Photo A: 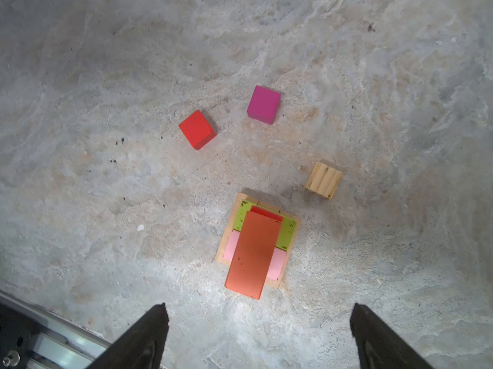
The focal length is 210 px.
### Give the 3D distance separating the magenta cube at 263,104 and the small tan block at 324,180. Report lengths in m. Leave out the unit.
0.105

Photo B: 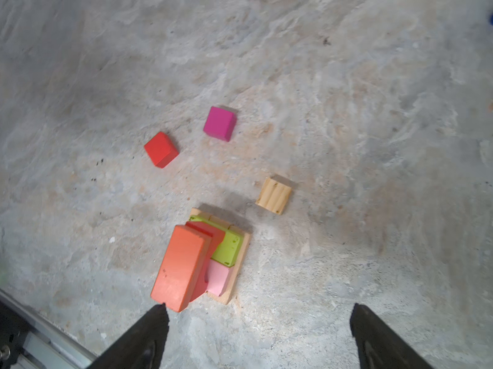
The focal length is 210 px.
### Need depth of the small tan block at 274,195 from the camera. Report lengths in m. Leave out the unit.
0.222

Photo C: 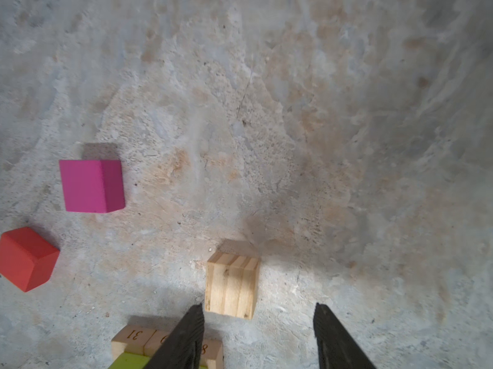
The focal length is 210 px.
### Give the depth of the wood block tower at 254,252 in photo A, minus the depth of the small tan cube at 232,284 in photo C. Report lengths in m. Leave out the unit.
0.044

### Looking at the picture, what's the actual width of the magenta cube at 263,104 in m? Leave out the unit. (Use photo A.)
0.032

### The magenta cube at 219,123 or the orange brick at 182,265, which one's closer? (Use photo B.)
orange brick

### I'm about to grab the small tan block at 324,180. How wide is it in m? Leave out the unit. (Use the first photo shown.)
0.031

